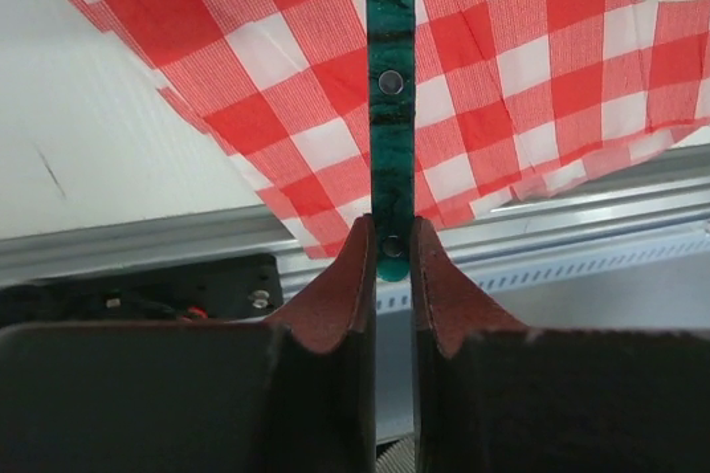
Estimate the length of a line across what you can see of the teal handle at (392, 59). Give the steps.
Physical span ~ 1.0 cm
Edge pixels: (368, 59), (413, 59)
Span in pixels = 413 - 368 = 45 px
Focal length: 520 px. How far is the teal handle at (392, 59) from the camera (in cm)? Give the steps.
Depth = focal length * physical span / span in pixels = 520 * 1.0 / 45 = 11.6 cm
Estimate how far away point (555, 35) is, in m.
0.25
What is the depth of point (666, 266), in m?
0.52
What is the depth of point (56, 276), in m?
0.31
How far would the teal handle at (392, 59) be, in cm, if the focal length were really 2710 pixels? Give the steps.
Depth = focal length * physical span / span in pixels = 2710 * 1.0 / 45 = 60.2 cm
